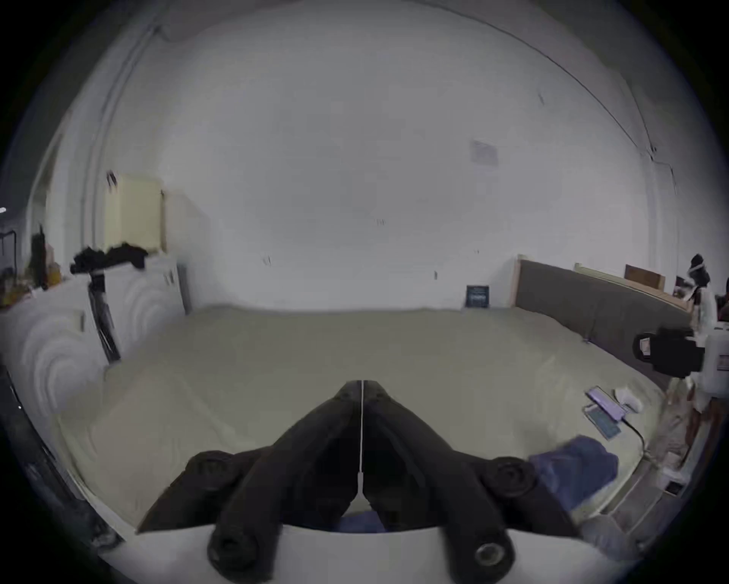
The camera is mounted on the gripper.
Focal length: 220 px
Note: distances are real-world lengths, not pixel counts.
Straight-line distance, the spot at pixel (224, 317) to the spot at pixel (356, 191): 96.7 cm.
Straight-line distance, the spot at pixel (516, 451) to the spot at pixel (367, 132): 144.8 cm.
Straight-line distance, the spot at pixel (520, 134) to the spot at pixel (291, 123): 156.6 cm.
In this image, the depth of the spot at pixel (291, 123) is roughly 94.3 cm.
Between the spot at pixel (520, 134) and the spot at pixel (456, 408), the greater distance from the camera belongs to the spot at pixel (520, 134).
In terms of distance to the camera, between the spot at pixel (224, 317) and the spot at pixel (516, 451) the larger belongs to the spot at pixel (224, 317).
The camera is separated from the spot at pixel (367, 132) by 99.4 cm.
